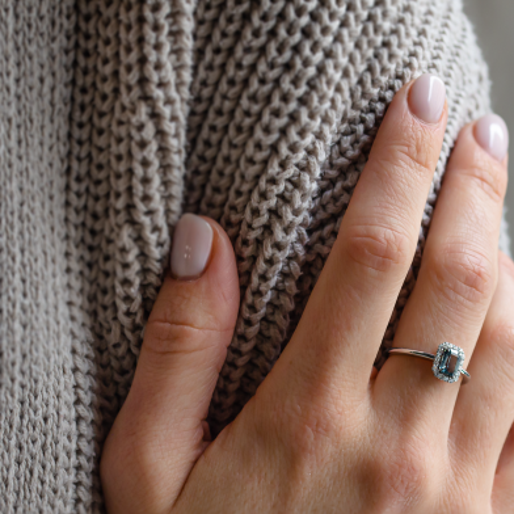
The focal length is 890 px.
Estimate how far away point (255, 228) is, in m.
0.195
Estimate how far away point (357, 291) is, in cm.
19.3
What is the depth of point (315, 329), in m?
0.195
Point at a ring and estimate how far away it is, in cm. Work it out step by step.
Position in the image: (441, 361)
Edges: (390, 349), (470, 375)
Span in the image = sqrt((470 - 390)^2 + (375 - 349)^2) = 84 px
Physical span: about 1.9 cm
Distance from the camera = focal length * physical span / span in the image = 890 * 1.9 / 84 = 20.1 cm
